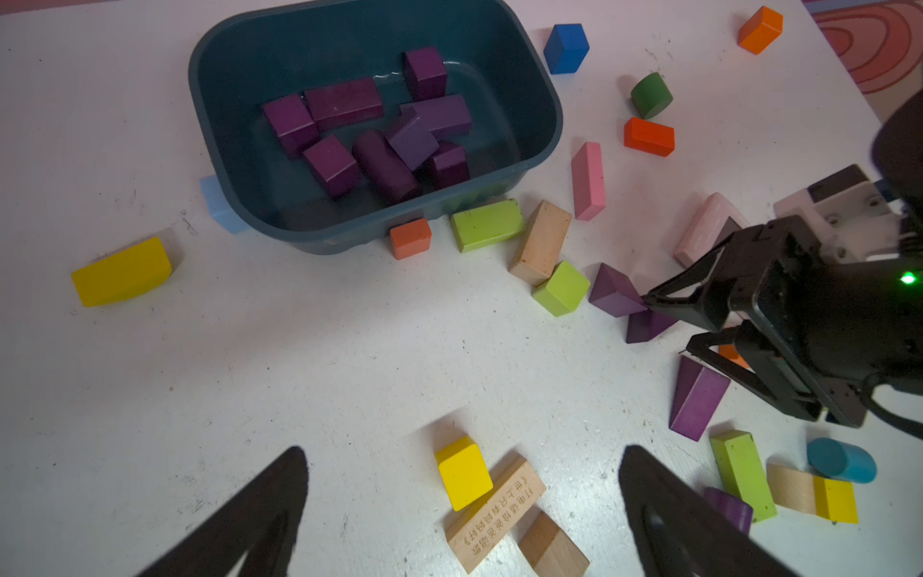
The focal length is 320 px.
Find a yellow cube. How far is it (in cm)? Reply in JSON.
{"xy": [463, 467], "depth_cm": 21.2}
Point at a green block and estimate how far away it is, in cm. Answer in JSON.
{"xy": [742, 471], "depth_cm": 26.3}
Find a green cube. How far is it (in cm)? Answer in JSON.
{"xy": [559, 293], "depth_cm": 25.4}
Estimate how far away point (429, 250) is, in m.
0.272
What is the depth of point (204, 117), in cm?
19.8
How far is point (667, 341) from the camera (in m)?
0.293
